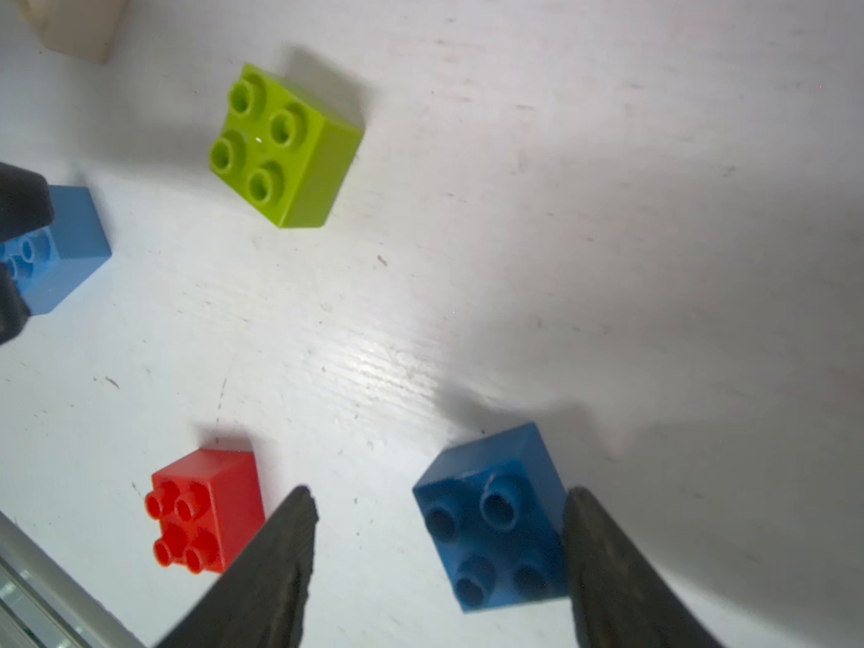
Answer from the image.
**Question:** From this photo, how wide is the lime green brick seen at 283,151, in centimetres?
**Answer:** About 3.6 centimetres

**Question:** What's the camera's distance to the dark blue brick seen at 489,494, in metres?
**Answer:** About 0.096 metres

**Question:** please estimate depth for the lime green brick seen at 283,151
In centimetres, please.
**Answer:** About 11.0 centimetres

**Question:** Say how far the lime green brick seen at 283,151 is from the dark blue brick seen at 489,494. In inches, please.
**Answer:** About 3.7 inches

